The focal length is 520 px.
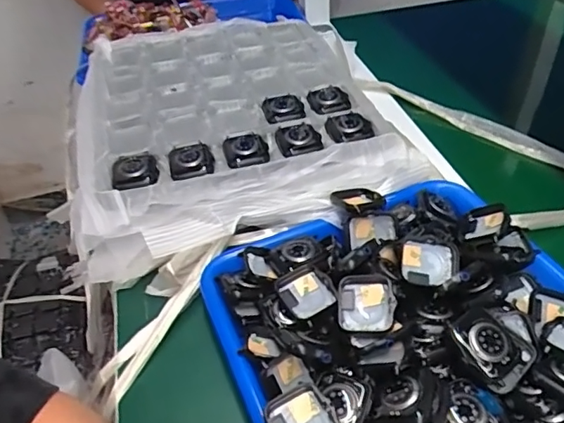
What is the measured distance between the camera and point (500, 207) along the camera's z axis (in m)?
0.42

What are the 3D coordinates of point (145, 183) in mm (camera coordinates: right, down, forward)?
(-116, -24, 440)

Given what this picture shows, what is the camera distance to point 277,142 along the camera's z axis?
1.557ft

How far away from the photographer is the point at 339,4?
1490mm

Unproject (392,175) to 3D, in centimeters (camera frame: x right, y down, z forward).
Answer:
(9.5, -3.1, 44.9)

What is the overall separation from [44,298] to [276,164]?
2.790 feet

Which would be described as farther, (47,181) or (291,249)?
(47,181)

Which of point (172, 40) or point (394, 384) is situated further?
point (172, 40)

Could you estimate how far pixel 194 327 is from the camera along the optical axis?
0.41 m

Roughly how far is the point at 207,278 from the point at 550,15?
30.99 inches

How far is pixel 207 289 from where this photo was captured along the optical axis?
41.1 centimetres

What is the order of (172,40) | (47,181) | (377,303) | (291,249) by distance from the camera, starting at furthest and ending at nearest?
1. (47,181)
2. (172,40)
3. (291,249)
4. (377,303)

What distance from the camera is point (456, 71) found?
1.06m

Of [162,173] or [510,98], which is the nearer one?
[162,173]

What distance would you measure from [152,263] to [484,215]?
0.28 meters

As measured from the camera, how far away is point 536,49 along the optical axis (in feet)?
3.00

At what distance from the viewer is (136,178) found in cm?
44.6

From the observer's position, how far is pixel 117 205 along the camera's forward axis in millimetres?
429

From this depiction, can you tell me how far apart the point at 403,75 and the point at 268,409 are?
34.28 inches

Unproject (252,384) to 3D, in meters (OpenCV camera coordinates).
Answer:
(-0.020, 0.113, 0.339)

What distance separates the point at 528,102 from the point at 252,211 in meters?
0.72

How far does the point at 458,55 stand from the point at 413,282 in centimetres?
79.4

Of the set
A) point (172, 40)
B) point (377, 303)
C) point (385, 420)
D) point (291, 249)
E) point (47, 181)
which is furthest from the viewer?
point (47, 181)
